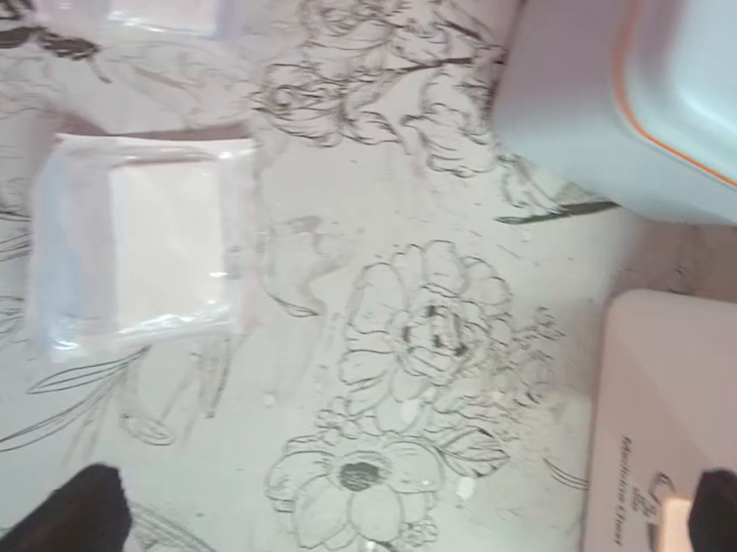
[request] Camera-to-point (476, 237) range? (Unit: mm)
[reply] 348 mm.
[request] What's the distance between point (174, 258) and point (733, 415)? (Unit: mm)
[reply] 277 mm.
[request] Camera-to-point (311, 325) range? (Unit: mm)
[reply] 330 mm.
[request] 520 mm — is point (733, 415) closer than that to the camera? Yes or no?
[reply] Yes.
